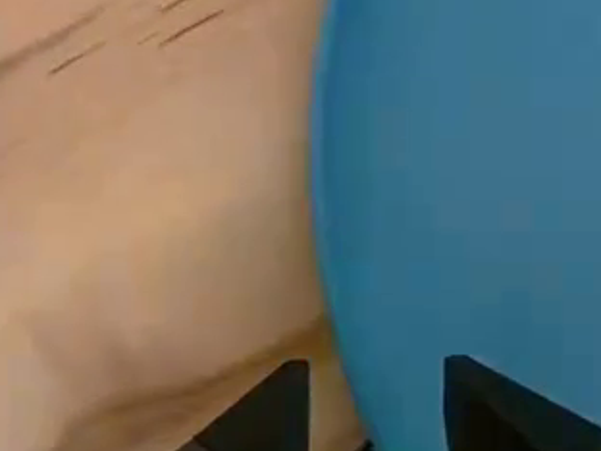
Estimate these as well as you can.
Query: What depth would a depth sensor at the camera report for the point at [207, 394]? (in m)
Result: 0.137
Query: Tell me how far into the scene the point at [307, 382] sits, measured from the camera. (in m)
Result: 0.098
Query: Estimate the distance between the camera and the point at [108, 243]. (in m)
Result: 0.137
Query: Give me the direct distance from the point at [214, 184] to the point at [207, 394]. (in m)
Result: 0.047
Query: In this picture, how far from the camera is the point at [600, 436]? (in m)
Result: 0.070
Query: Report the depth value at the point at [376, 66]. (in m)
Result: 0.133
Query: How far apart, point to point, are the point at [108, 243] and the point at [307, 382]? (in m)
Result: 0.062
